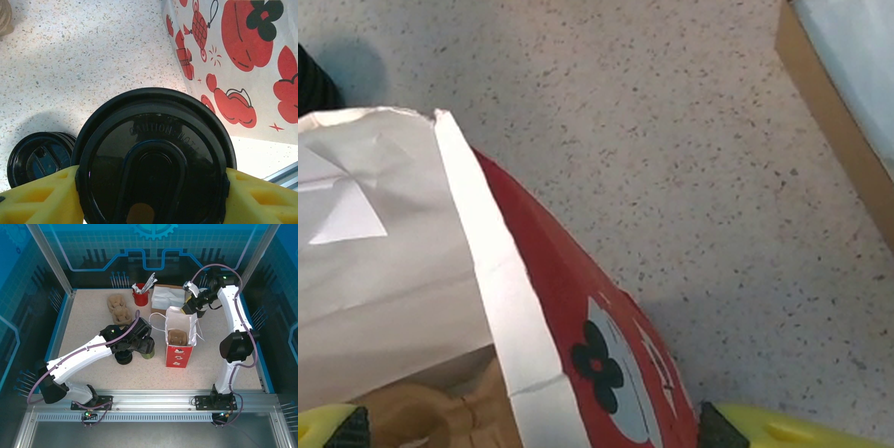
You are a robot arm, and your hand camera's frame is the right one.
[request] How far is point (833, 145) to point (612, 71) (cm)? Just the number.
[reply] 14.3
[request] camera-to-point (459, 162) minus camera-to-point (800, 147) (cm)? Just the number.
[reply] -25.0
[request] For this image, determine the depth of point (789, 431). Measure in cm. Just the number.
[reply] 8.2
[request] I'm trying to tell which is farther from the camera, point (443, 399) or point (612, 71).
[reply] point (612, 71)
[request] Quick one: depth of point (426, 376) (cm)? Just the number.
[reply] 32.0
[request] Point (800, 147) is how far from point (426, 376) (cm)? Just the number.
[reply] 25.0
